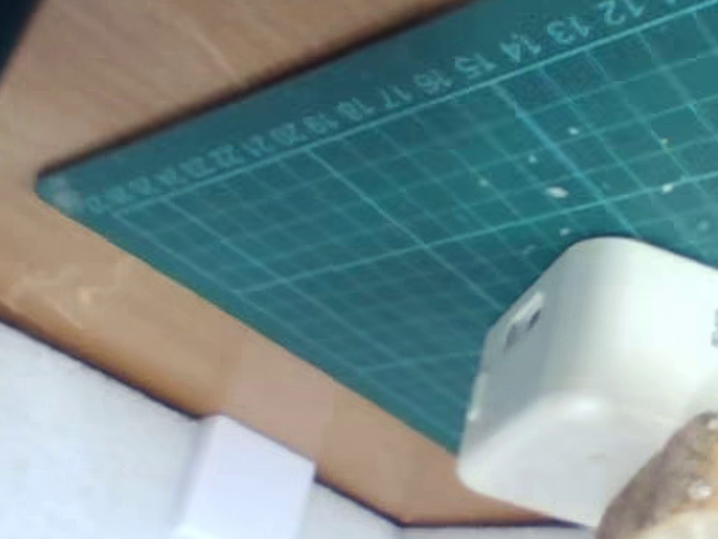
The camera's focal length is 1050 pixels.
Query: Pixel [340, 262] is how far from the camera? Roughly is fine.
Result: approx. 39 cm
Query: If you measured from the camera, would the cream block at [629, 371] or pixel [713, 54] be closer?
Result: pixel [713, 54]
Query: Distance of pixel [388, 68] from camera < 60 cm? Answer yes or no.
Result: yes
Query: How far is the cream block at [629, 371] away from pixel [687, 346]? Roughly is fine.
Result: approx. 2 cm
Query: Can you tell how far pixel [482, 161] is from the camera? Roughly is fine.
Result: approx. 32 cm
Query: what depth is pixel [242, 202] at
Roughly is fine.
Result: approx. 37 cm
